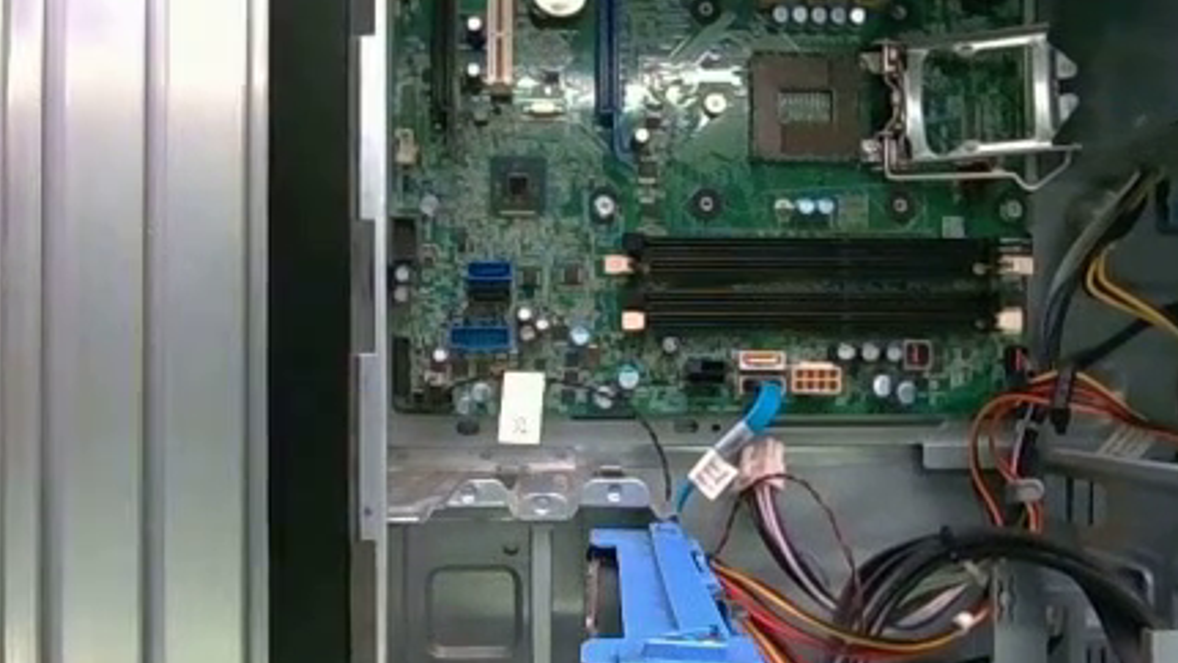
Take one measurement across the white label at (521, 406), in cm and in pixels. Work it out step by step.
Actual size ~ 2.3 cm
Edge pixels: (521, 373), (521, 442)
Apparent size = 442 - 373 = 69 px
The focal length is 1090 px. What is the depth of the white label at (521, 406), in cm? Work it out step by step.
Distance = focal length * actual size / apparent size = 1090 * 2.3 / 69 = 36.3 cm
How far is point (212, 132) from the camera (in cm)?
42.4
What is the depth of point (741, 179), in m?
0.414
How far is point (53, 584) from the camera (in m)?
0.420
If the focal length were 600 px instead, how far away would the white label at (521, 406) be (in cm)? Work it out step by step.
Distance = focal length * actual size / apparent size = 600 * 2.3 / 69 = 20.0 cm
